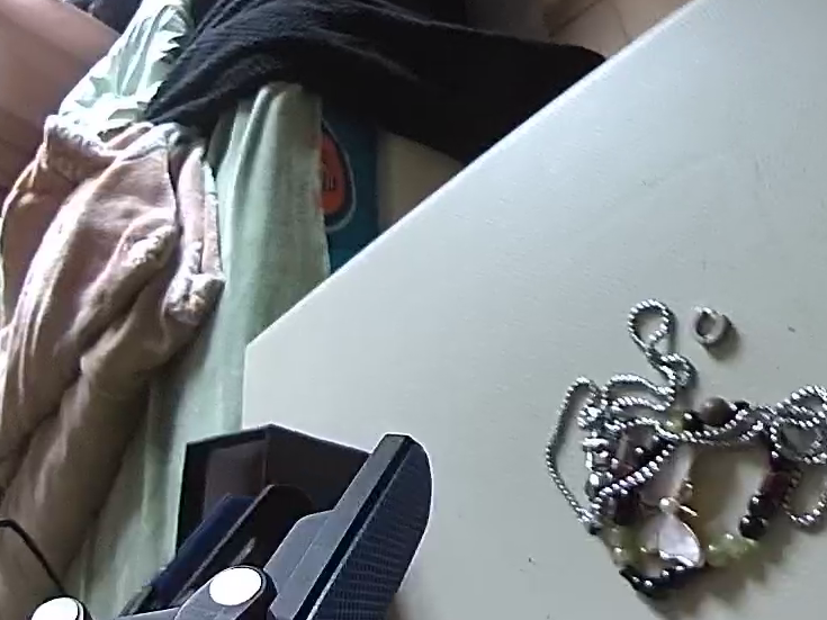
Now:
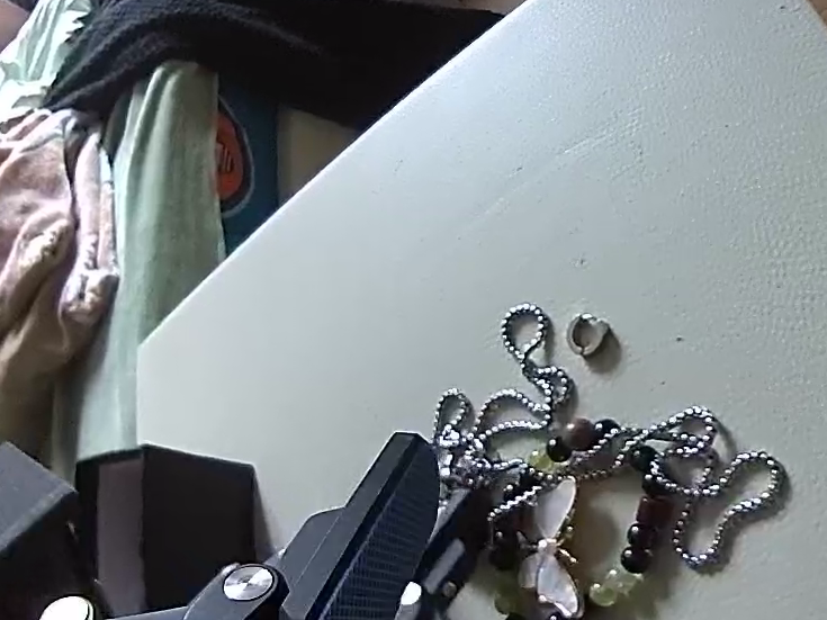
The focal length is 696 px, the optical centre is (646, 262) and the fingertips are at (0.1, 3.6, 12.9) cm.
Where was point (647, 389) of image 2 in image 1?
[764, 373]
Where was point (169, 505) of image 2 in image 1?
[289, 482]
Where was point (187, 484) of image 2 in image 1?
[307, 464]
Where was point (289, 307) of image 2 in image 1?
[414, 308]
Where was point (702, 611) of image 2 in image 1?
[808, 566]
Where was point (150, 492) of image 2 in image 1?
[273, 469]
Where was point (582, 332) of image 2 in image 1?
[704, 325]
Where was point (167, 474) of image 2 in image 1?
[289, 454]
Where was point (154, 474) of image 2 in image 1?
[278, 453]
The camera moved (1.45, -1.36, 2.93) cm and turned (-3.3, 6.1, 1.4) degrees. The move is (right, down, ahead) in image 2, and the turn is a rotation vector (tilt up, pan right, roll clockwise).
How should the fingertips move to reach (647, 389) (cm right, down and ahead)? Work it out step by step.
Same point in image 1: (764, 373)
Lens distortion: small
Without the rotation = (764, 373) rotated by (3.3, -6.1, -1.4) degrees = (690, 329)
Shift in y = 329 - 389 = -60 px
Pixels from centre = 329 - 262 = 67 px
Depth = (focal length * move down - pixels from centre * move ahead) / shift = (696 * (-1.36) - 67 * 2.93) / (-60) = (-946.56 - 196.31) / (-60) = -1142.87 / (-60) = 19.0 cm
Right of the camera = (x - centre x) * depth / focal length = (647 - 646) * 19.0 / 696 = 0.0 cm
Down from the camera = (y - centre y) * depth / focal length = (389 - 262) * 19.0 / 696 = 3.5 cm
Offset = (right, down, depth) - fingertips = (0.0, 3.5, 19.0) - (0.1, 3.6, 12.9) = (-0.1, -0.1, 6.1) cm
If I closed now, would that point be between the fingertips? no
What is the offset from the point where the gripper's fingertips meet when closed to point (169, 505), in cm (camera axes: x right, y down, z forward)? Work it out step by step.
Same point in image 1: (289, 482)
Lens distortion: too large to triangulate
Depth by eye ≈ 22.3 cm
Right of the camera ≈ -19.6 cm
Down from the camera ≈ 10.0 cm
Offset = (right, down, depth) - fingertips = (-19.6, 10.0, 22.3) - (0.1, 3.6, 12.9) = (-19.7, 6.4, 9.4) cm
If I closed now, would that point be between the fingertips? no
